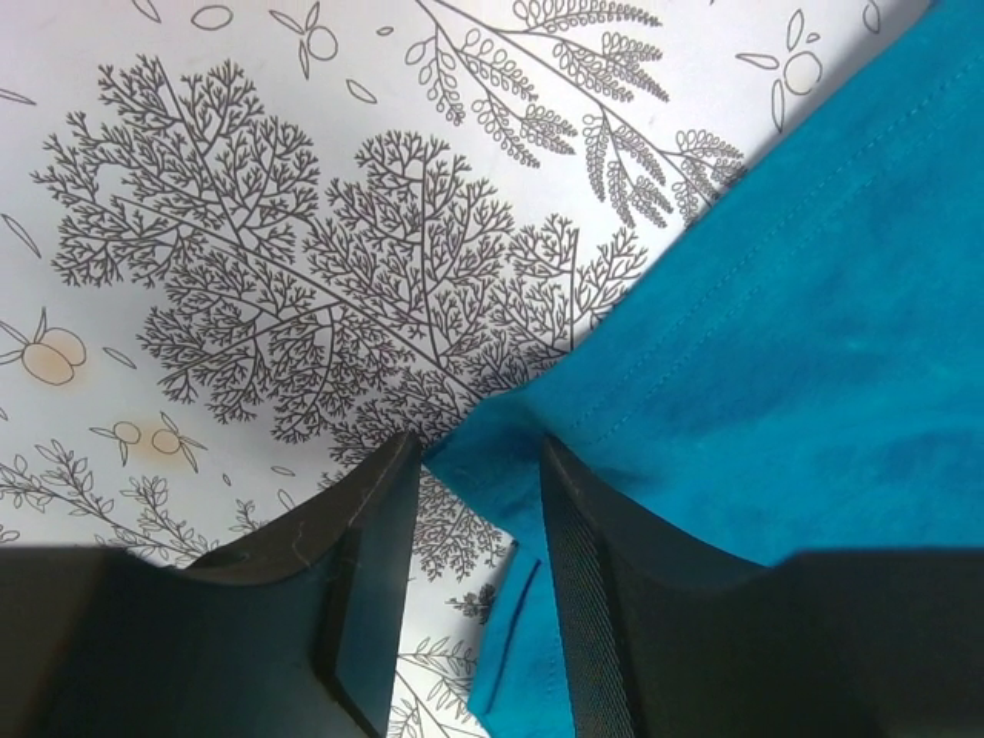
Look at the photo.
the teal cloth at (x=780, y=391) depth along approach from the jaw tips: 0.6 cm
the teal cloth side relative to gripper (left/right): right
